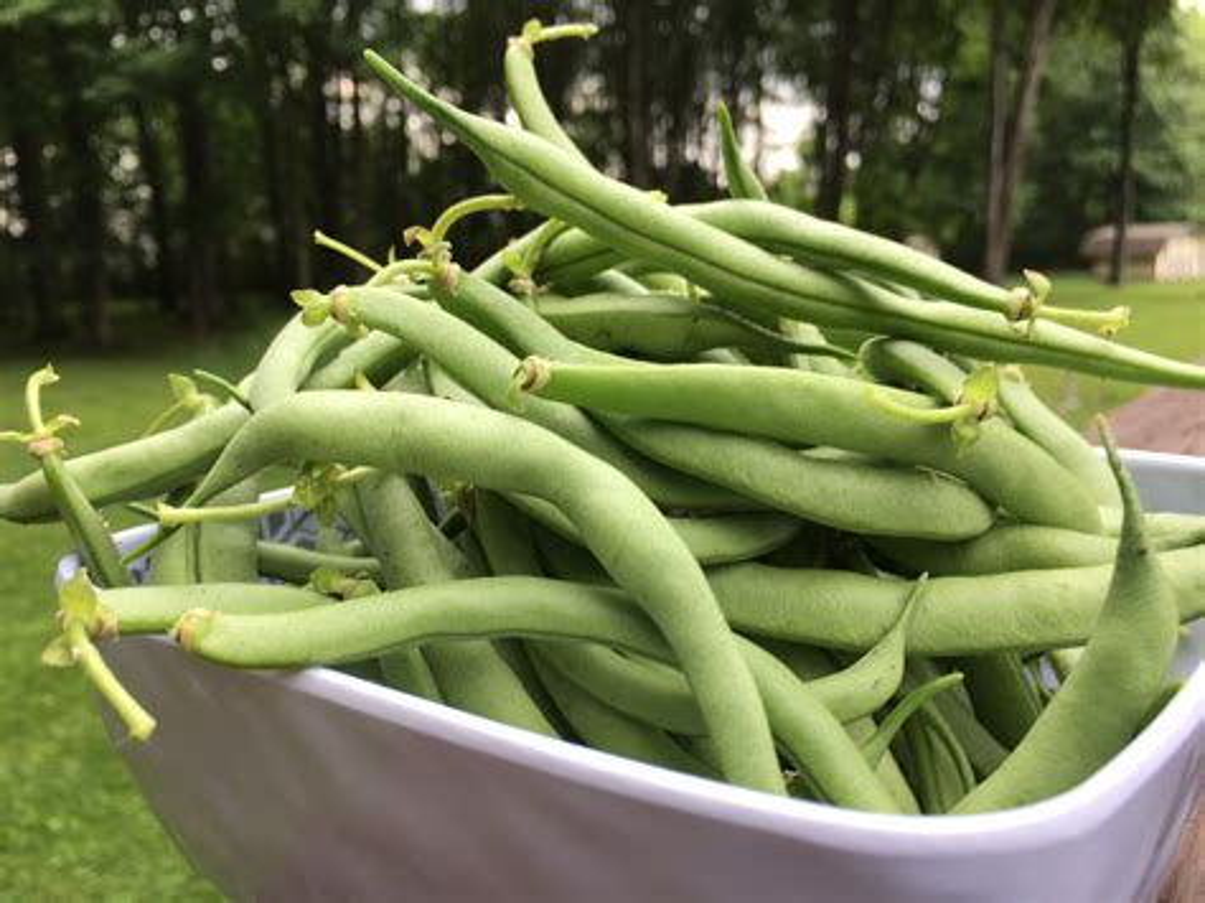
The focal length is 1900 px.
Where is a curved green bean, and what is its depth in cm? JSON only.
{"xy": [558, 484], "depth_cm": 30.8}
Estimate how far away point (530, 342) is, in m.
0.34
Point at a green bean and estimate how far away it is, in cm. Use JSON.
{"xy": [542, 624], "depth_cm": 30.4}
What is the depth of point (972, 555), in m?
0.33
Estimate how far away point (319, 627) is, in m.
0.30
